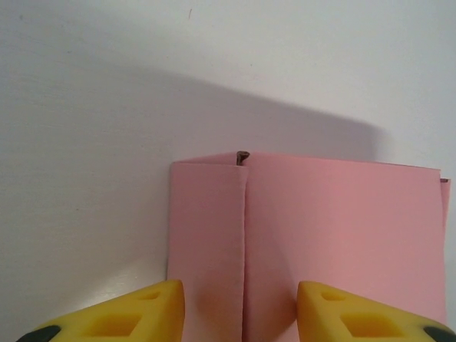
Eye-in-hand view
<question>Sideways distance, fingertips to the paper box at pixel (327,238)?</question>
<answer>Right by 2.6 cm</answer>
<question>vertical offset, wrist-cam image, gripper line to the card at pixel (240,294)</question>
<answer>Up by 0.9 cm</answer>
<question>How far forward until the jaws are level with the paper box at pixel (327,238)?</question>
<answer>1.2 cm</answer>
